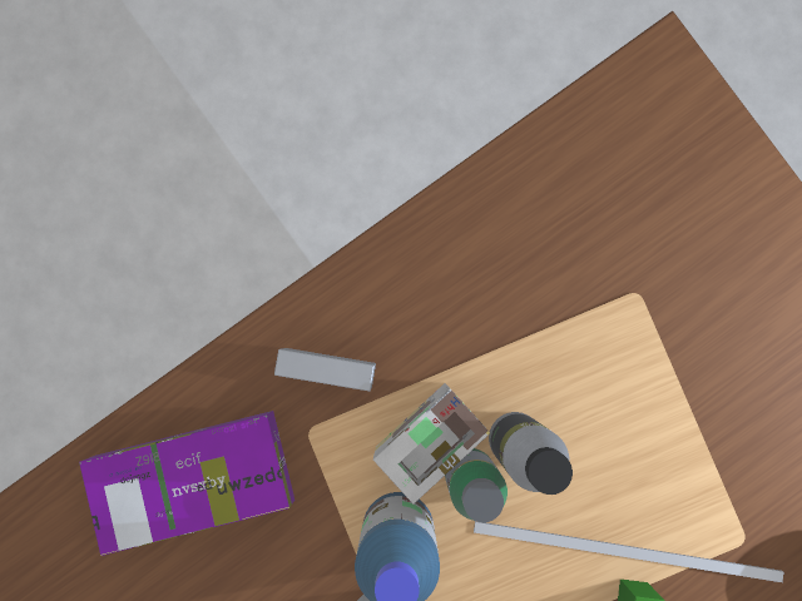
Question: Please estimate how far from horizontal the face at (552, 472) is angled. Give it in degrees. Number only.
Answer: 0

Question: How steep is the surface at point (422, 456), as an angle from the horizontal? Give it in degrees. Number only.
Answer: 0

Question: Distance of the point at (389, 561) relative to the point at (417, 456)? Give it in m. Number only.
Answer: 0.11

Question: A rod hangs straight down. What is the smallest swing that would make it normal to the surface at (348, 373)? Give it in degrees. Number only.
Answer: 0

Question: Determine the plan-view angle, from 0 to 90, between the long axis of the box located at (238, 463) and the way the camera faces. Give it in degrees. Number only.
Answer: 78

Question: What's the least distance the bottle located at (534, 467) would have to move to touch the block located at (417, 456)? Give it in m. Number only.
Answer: 0.01

